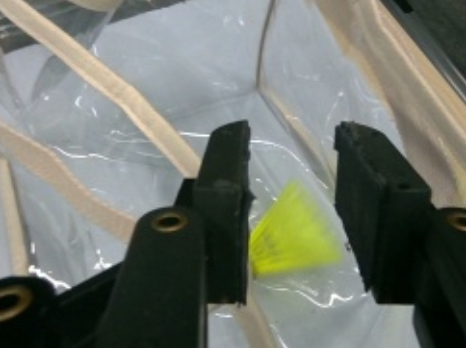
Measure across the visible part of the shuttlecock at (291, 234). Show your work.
Real span ≈ 6.3 cm
Opposite edges: (283, 189), (299, 270)
Span in the image = √((299 − 283)² + (270 − 189)²) = 83 px
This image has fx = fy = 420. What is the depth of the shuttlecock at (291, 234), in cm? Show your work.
Distance from the camera = focal length × real span / span in the image = 420 × 6.3 / 83 = 31.9 cm
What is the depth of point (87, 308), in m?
0.064
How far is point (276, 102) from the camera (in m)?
0.374
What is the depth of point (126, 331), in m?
0.050
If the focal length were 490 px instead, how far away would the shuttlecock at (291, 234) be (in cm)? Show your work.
Distance from the camera = focal length × real span / span in the image = 490 × 6.3 / 83 = 37.2 cm
